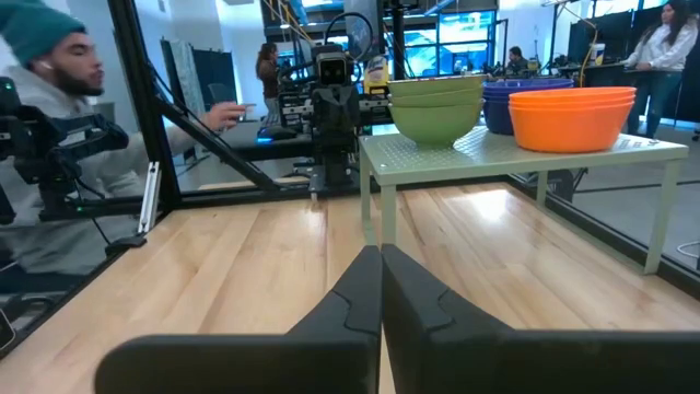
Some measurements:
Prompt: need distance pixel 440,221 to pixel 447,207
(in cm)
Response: Approx. 7.0 centimetres

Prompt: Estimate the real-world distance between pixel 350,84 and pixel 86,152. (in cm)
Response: Approx. 57.6 centimetres

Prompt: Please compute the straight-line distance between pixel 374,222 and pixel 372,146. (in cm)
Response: Approx. 17.2 centimetres

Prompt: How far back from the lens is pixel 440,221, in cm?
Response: Approx. 59.6 centimetres

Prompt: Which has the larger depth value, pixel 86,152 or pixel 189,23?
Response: Pixel 189,23

